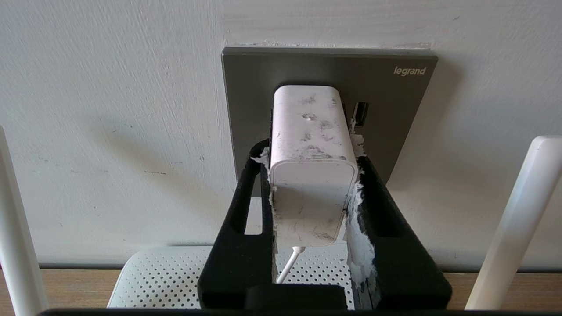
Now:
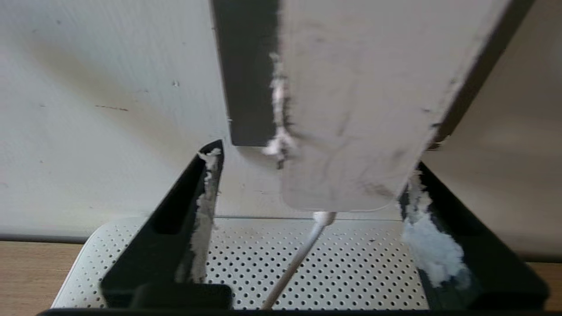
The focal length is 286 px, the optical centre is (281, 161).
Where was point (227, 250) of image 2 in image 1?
hidden
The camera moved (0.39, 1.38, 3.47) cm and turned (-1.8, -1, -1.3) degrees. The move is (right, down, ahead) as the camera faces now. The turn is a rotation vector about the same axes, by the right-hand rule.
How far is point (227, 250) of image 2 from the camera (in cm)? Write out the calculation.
Same point in image 1: hidden, so can't triangulate
Depth by eye ≈ 19.8 cm
